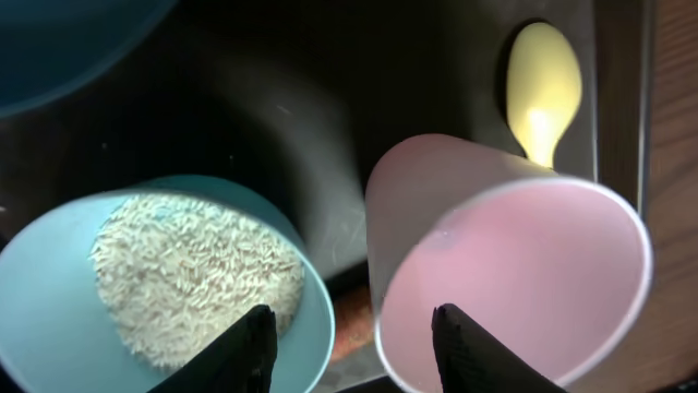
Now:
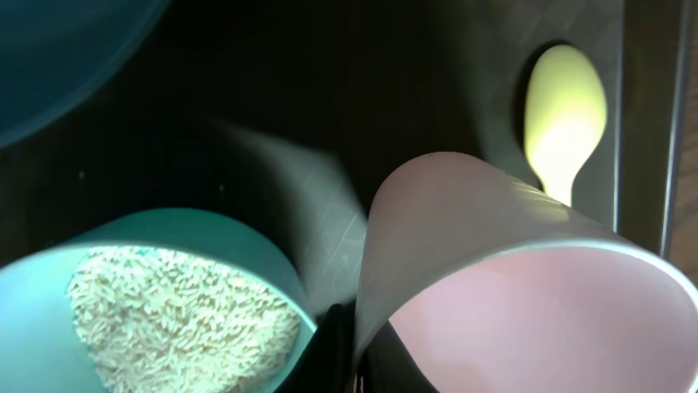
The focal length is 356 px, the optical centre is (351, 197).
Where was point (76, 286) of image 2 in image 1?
[99, 249]
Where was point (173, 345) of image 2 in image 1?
[187, 304]
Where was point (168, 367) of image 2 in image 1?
[182, 324]
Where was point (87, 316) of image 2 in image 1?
[108, 278]
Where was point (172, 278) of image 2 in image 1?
[186, 242]
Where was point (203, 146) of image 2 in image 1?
[214, 118]
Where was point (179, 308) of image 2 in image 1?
[192, 269]
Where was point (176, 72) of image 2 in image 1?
[190, 49]
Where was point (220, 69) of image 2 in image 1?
[230, 46]
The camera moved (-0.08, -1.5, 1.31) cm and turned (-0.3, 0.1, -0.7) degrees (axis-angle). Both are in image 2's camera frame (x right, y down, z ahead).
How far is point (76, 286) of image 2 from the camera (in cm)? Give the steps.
Match in image 1: (99, 249)
Lens distortion: small
Corrected for the turn = (99, 249) rotated by (0.3, -0.1, 0.7) degrees = (98, 244)
Disparity in y = 244 - 286 = -42 px
Pixels from centre = 244 - 197 = 47 px
Depth = (focal length × move down - pixels from centre × move ahead) / disparity = (356 × (-1.5) - 47 × 1.31) / (-42) = (-534 - 61.57) / (-42) = -595.57 / (-42) = 14.2 cm
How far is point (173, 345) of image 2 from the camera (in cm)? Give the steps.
Match in image 1: (187, 304)
Lens distortion: small
Corrected for the turn = (187, 304) rotated by (0.3, -0.1, 0.7) degrees = (185, 300)
Disparity in y = 300 - 345 = -45 px
Pixels from centre = 300 - 197 = 103 px
Depth = (focal length × move down - pixels from centre × move ahead) / disparity = (356 × (-1.5) - 103 × 1.31) / (-45) = (-534 - 134.93) / (-45) = -668.93 / (-45) = 14.9 cm
